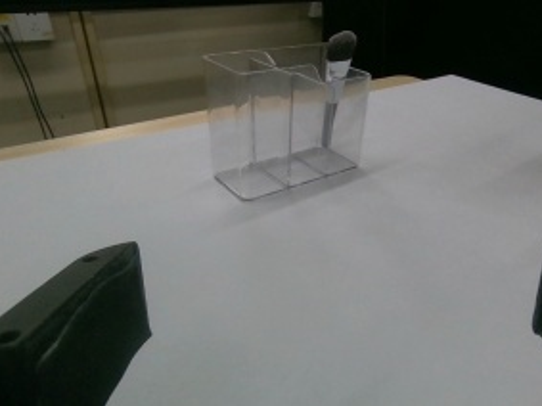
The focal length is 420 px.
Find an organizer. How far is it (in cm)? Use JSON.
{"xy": [290, 119], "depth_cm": 31.5}
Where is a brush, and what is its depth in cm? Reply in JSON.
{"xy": [334, 71], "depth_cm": 32.1}
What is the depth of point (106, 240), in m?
0.28
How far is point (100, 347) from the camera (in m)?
0.07
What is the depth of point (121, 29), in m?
1.34
